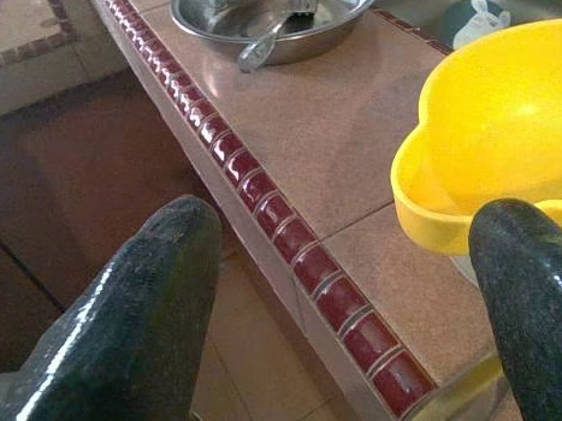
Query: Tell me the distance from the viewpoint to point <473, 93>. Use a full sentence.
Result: From the lens, point <473, 93> is about 19.5 centimeters away.
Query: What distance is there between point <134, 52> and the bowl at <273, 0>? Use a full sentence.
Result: Point <134, 52> and the bowl at <273, 0> are 12.1 centimeters apart.
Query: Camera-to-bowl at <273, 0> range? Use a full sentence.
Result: From the viewpoint of this photo, the bowl at <273, 0> is 38.7 centimeters away.
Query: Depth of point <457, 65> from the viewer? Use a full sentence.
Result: Point <457, 65> has a depth from the camera of 19.0 centimeters.
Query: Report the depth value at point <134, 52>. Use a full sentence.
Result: In camera coordinates, point <134, 52> has a depth of 39.7 centimeters.
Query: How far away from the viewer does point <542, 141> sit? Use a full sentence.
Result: As far as I can tell, point <542, 141> is 19.7 centimeters from the camera.
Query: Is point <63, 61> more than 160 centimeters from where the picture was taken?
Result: nope
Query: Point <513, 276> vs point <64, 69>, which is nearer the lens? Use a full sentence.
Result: Depth-wise, of point <513, 276> and point <64, 69>, the nearer is point <513, 276>.
